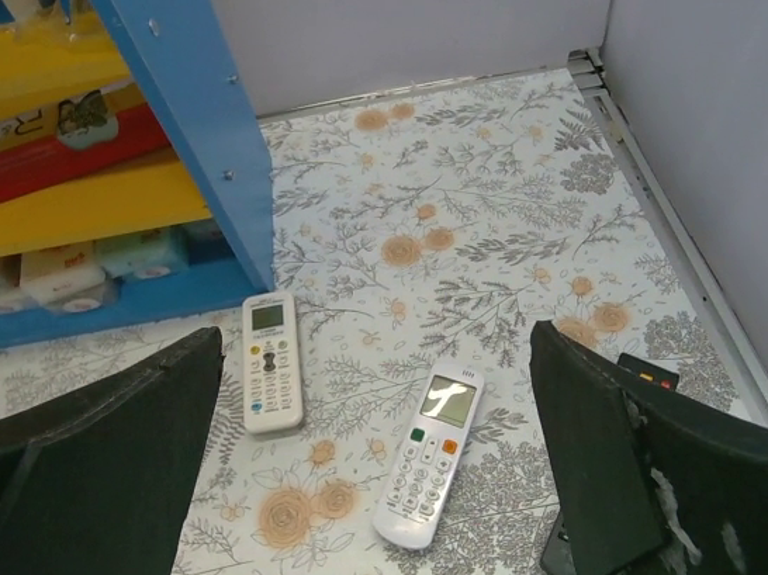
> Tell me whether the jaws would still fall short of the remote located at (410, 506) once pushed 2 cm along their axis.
Yes.
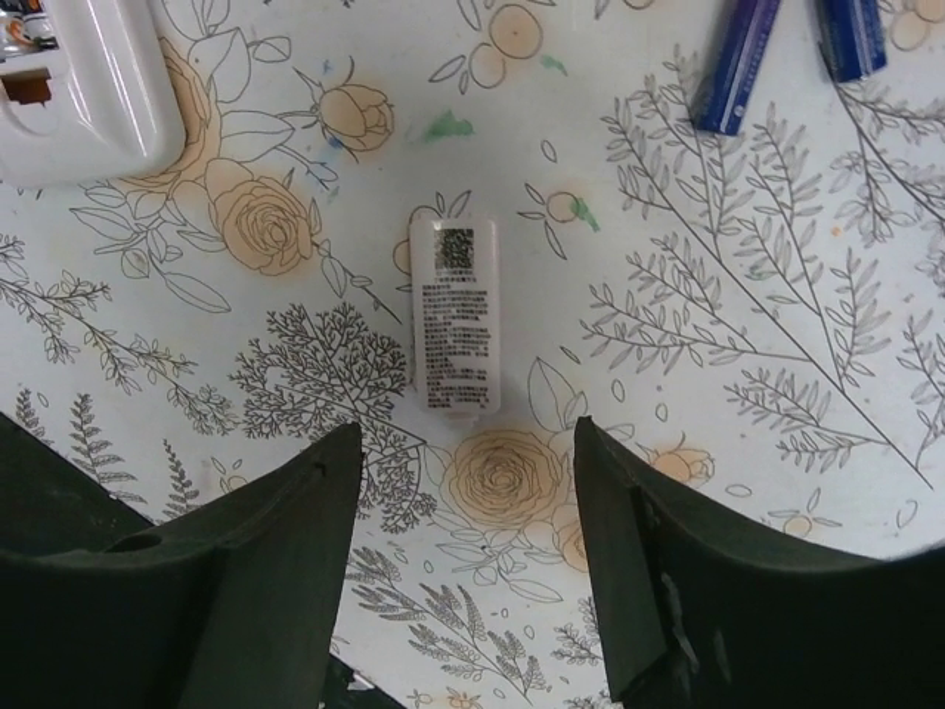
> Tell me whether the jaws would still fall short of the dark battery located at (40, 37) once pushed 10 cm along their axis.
No.
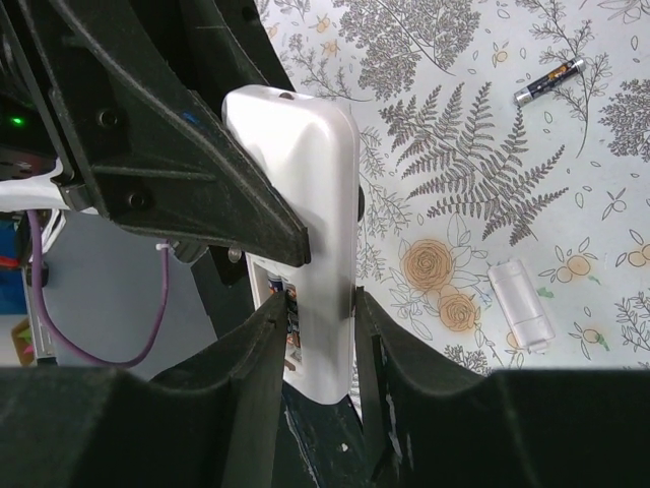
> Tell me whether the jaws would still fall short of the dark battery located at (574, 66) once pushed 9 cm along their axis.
Yes.
